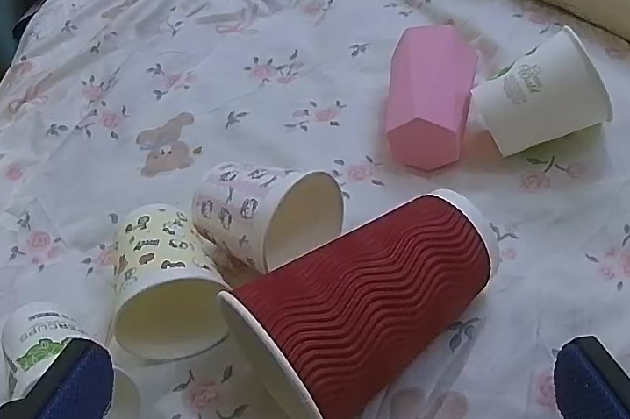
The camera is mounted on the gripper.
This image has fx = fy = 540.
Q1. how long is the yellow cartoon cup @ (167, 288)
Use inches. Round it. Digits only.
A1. 4

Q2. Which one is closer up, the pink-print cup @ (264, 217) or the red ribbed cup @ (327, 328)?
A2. red ribbed cup

